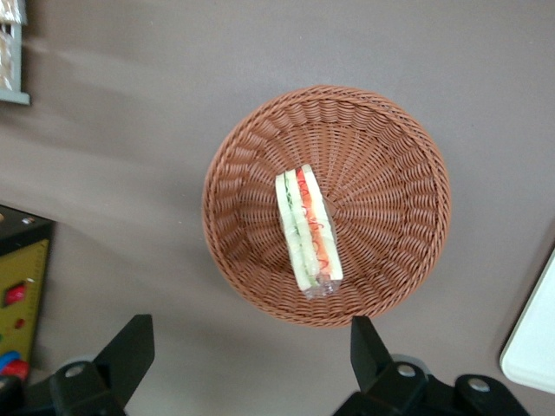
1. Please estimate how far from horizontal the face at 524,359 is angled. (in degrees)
0°
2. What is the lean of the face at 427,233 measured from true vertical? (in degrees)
25°
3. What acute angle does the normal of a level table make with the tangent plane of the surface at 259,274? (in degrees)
32°
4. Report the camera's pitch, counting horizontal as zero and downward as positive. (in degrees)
79°
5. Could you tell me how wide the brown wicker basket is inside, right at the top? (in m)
0.273 m
